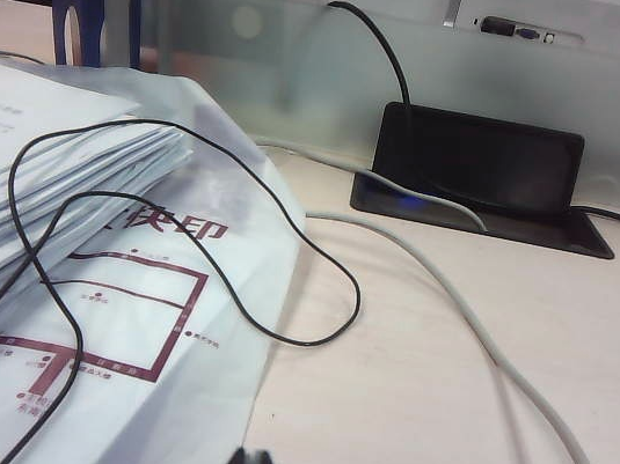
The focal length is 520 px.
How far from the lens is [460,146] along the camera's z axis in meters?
0.610

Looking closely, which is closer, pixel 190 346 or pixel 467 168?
pixel 190 346

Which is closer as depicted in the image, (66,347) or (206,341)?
(66,347)

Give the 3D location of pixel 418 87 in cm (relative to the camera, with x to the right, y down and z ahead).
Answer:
(12.8, -17.0, 62.6)

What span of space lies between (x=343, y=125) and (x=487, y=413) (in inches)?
16.74

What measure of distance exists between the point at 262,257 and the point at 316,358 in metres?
0.089

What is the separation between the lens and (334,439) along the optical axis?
286mm

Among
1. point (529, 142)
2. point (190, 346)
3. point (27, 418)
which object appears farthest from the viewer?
point (529, 142)

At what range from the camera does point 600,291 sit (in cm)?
46.7

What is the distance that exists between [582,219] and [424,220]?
7.74 inches

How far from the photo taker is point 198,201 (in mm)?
439

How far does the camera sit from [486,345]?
376 mm

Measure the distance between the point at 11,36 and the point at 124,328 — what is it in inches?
32.42

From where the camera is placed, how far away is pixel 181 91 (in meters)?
0.502

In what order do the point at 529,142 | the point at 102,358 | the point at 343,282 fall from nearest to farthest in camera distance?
the point at 102,358
the point at 343,282
the point at 529,142

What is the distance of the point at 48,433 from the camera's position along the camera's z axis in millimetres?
238

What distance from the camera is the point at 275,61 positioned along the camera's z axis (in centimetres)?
63.9

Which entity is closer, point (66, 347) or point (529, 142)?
point (66, 347)

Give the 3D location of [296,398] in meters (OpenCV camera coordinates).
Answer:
(-0.008, 0.099, 0.308)

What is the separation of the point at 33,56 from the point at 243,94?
1.299 feet

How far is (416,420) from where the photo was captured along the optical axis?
306 mm

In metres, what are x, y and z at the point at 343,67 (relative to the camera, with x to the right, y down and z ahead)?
(0.040, -0.194, 0.629)

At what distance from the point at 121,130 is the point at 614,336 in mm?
409
